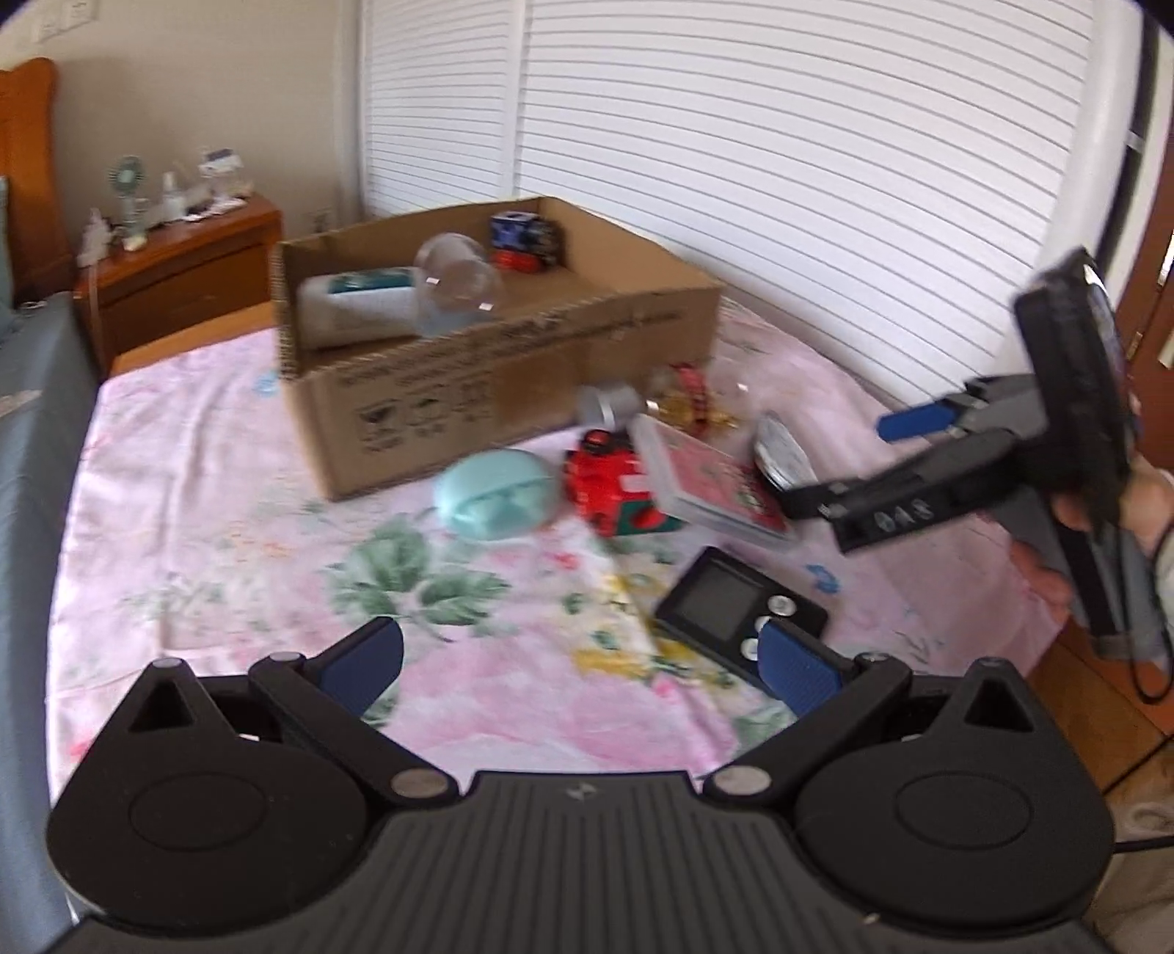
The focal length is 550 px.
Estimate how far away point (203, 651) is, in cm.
19.5
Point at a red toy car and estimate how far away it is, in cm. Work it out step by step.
Pixel: (613, 481)
Edge pixels: (581, 437), (637, 534)
Size in pixels = sqrt((637 - 581)**2 + (534 - 437)**2) = 112 px
Real size ~ 5.5 cm
Depth = focal length * real size / size in pixels = 550 * 5.5 / 112 = 27.0 cm
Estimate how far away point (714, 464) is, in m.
0.259
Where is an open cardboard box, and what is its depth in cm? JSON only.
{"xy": [514, 368], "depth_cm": 26.9}
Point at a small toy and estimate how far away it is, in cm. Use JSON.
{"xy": [522, 239], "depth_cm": 43.3}
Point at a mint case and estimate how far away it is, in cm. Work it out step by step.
Pixel: (496, 496)
Edge pixels: (436, 507), (560, 482)
Size in pixels = sqrt((560 - 436)**2 + (507 - 482)**2) = 126 px
Real size ~ 6.1 cm
Depth = focal length * real size / size in pixels = 550 * 6.1 / 126 = 26.6 cm
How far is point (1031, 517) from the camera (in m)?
0.181
